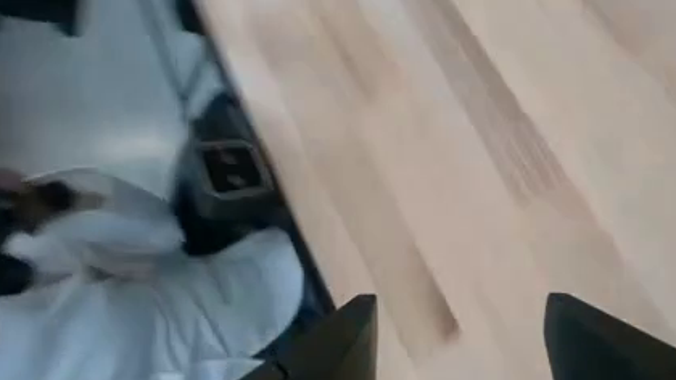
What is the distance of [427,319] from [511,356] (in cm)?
5.8

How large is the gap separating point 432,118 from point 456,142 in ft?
0.07

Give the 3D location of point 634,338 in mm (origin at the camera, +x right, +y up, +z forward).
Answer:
(46, -23, 74)

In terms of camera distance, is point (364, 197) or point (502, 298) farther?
point (364, 197)

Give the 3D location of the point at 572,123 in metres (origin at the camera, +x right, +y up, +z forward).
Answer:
(0.097, 0.028, 0.207)

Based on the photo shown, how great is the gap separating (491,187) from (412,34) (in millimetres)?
96

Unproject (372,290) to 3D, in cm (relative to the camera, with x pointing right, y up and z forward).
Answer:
(2.2, -6.3, 32.4)

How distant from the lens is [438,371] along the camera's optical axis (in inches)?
11.06

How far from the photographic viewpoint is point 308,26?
14.32 inches

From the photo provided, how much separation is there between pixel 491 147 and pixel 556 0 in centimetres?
6.9

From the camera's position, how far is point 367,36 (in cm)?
31.3

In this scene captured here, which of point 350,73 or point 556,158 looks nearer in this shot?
point 556,158

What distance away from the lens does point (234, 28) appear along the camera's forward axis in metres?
0.46

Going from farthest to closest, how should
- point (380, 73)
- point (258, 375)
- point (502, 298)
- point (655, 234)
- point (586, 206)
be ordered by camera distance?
point (380, 73) → point (502, 298) → point (586, 206) → point (655, 234) → point (258, 375)

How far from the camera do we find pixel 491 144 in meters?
0.24

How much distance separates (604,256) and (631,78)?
7.1 centimetres

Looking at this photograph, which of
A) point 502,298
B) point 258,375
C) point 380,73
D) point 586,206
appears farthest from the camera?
point 380,73

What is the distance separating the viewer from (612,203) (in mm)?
195

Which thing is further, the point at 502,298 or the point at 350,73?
the point at 350,73

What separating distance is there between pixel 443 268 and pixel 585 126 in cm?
10.7

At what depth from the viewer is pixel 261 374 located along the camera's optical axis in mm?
70

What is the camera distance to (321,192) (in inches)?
14.34

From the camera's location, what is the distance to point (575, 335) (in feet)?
0.28
